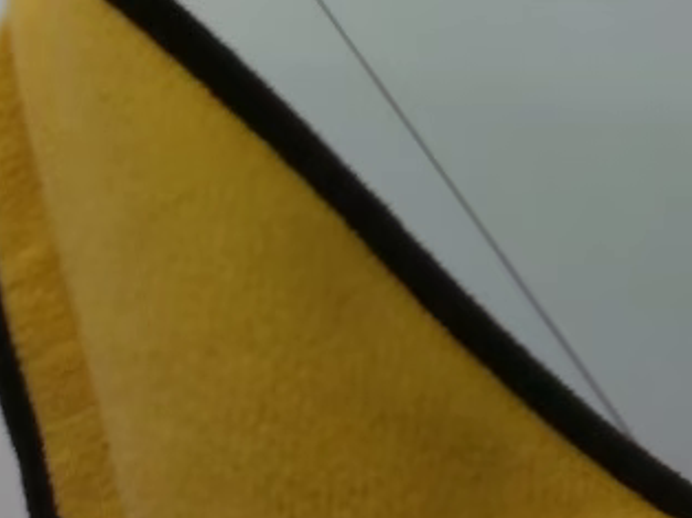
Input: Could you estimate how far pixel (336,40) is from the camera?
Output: Approx. 23.4 in.
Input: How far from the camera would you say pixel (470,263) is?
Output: Approx. 21.9 in.
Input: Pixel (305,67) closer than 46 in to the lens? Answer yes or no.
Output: Yes.
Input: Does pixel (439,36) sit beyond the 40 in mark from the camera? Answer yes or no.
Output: No.
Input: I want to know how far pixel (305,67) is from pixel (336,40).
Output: Approx. 0.9 in.
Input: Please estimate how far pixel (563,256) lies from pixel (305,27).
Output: Approx. 6.0 in.
